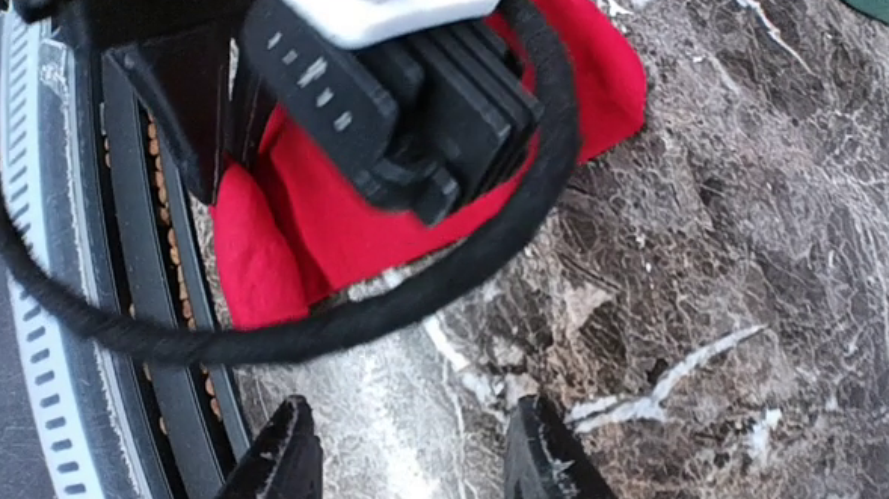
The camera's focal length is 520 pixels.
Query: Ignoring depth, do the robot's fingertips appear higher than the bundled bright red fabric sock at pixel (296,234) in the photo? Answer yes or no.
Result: No.
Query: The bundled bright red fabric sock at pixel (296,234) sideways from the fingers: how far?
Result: 4.1 cm to the left.
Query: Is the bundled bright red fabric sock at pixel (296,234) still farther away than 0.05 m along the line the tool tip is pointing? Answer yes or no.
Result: Yes.
